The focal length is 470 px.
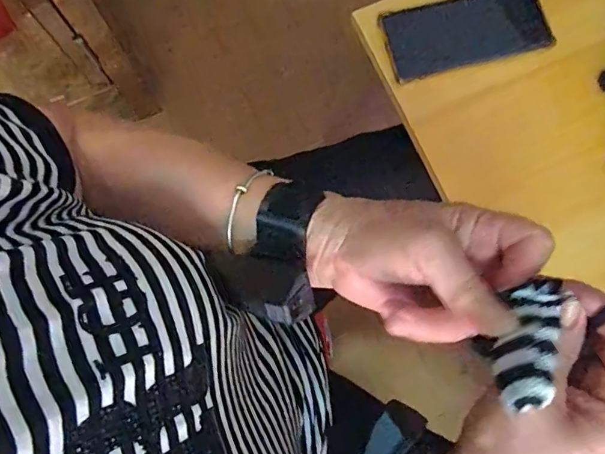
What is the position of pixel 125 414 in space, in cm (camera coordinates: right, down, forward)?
(-7.5, 8.0, 19.9)

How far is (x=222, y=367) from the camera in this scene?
0.857ft

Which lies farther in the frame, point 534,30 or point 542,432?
point 534,30

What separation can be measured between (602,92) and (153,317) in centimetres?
48.1

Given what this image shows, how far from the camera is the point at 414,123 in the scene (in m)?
0.459

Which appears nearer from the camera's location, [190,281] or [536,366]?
[536,366]

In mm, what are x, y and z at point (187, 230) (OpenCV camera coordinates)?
(-74, 2, 304)

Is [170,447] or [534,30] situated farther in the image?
[534,30]

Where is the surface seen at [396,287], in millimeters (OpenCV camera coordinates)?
(55, 35, 276)

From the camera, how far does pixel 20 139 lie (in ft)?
0.845

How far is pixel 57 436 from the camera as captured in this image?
0.176 m

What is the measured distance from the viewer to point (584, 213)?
452 millimetres

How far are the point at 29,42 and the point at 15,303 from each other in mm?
1050

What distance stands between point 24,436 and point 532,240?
0.815 ft

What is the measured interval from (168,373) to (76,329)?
0.153 feet

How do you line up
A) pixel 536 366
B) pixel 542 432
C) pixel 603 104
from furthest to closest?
pixel 603 104
pixel 542 432
pixel 536 366

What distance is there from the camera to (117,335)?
0.209m

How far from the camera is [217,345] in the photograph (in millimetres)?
260

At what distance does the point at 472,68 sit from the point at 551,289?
303 mm

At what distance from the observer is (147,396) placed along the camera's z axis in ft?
0.687

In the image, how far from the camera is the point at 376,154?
54.4cm

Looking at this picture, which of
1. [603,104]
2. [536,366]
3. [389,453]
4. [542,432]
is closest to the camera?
[536,366]

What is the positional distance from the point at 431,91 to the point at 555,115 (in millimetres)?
128
